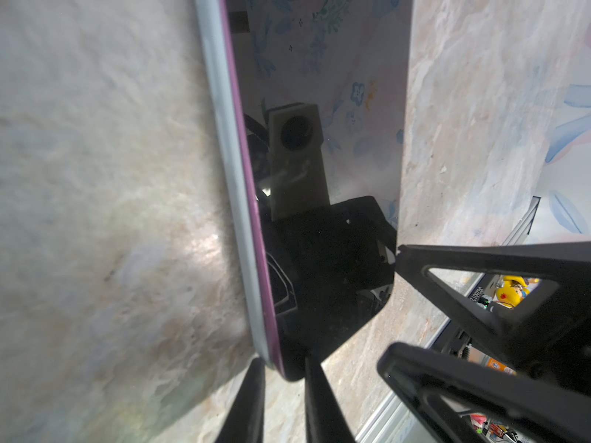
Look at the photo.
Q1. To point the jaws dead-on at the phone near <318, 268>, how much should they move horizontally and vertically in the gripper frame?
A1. right by 14 millimeters / up by 32 millimeters

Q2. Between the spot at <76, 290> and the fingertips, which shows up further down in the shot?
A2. the fingertips

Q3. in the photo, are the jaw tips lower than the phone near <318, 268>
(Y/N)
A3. Y

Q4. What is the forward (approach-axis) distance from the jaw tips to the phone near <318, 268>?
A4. about 16 millimeters

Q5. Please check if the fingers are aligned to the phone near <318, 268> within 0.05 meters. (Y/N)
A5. Y

